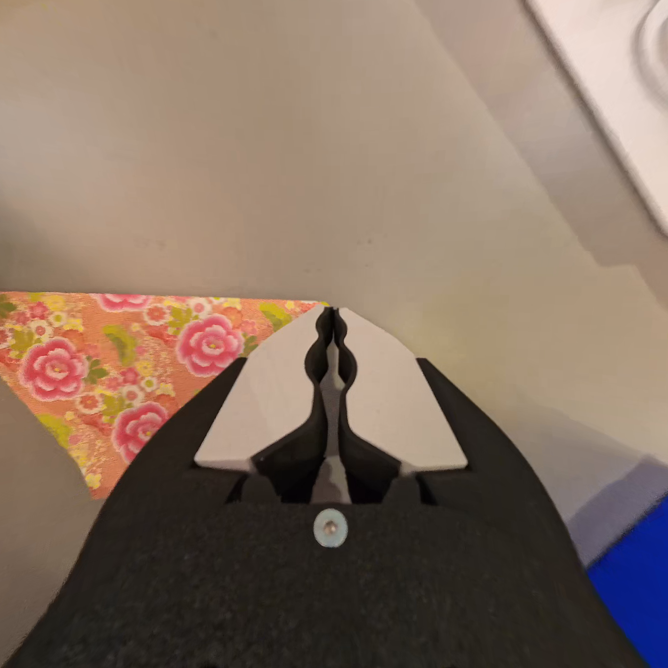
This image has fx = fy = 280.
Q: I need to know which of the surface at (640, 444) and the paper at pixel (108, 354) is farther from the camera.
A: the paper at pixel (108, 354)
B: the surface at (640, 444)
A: B
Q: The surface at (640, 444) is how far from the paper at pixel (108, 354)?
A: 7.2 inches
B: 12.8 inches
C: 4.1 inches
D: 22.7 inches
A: B
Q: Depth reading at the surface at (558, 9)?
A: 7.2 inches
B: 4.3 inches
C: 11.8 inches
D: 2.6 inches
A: A
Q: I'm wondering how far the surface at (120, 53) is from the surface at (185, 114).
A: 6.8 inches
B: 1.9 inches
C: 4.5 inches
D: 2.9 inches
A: B
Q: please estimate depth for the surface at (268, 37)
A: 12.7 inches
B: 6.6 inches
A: B
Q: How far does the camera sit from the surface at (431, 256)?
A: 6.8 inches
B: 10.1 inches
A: A
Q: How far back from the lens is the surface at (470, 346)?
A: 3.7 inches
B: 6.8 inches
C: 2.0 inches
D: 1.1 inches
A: B
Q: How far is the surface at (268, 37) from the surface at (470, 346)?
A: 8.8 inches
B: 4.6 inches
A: A
